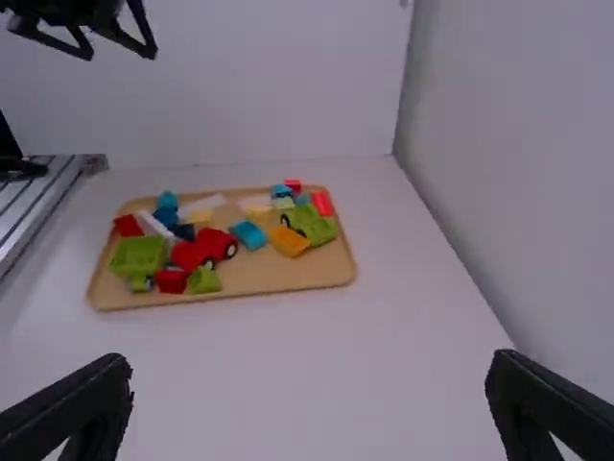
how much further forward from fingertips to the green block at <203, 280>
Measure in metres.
0.358 m

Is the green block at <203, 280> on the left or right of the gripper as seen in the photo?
Left

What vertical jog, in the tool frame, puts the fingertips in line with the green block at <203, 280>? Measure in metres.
0.204 m down

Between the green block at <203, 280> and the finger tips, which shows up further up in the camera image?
The green block at <203, 280>

